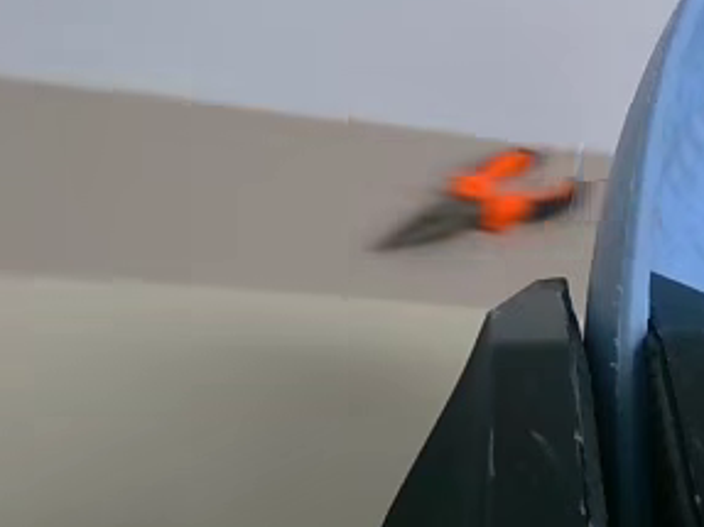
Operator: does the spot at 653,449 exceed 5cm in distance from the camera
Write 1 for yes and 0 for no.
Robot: 1
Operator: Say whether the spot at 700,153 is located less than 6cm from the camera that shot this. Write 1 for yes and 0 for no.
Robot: 0
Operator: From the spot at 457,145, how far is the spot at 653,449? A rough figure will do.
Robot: ~54cm
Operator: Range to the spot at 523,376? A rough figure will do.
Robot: ~7cm
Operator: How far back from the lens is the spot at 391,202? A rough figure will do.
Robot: ~53cm
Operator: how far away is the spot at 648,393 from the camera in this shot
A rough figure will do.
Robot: ~8cm
